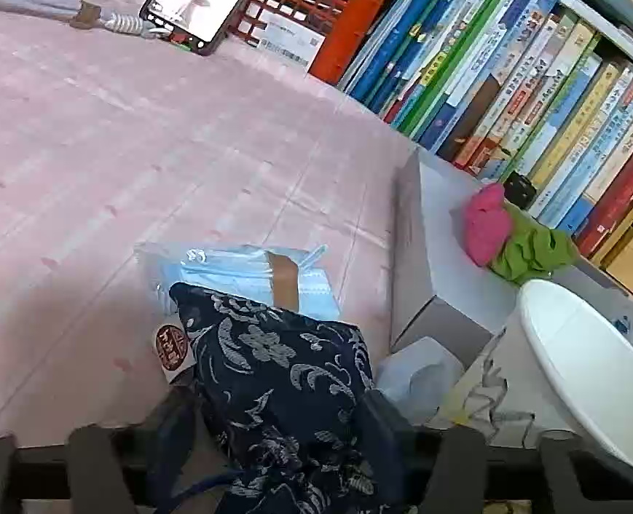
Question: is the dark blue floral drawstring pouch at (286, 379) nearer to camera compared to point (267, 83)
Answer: yep

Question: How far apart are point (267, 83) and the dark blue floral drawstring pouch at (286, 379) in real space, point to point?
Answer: Roughly 36.1 cm.

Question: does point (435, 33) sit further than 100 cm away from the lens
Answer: nope

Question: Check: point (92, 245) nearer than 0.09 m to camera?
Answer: nope

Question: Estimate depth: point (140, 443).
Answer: The camera is 9.1 cm from point (140, 443).

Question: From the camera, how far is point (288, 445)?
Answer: 13.9 cm.

